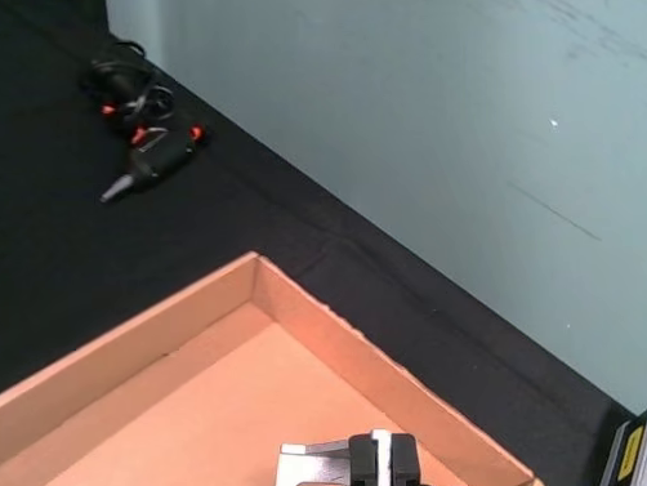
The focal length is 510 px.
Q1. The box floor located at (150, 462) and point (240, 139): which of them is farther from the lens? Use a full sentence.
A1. Of the box floor located at (150, 462) and point (240, 139), the more remote from the camera is point (240, 139).

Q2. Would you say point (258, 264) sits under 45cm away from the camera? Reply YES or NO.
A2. YES

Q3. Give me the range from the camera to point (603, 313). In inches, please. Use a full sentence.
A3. Point (603, 313) is at a depth of 23.3in.

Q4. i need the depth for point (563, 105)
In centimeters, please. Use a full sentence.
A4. Point (563, 105) appears at a camera distance of 53.4cm.

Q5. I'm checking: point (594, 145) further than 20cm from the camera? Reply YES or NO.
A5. YES

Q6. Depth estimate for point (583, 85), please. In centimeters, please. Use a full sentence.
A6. Along the camera's viewing axis, point (583, 85) is 51.4cm out.

